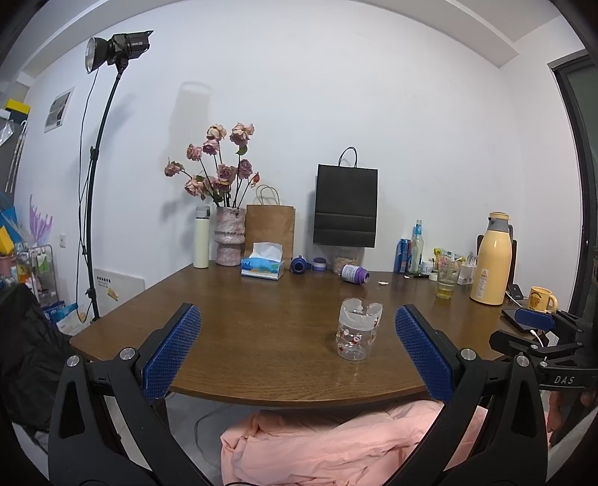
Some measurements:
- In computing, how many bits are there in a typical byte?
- Eight bits
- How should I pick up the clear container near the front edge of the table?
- Grip its sides gently, keeping it upright
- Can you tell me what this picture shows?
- A wooden table against a white wall holds a vase of dusty pink flowers, paper bags, tissues, bottles and a clear container, with two blue-padded gripper jaws in the foreground.
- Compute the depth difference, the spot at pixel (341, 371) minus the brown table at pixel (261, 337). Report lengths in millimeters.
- Around -85 mm
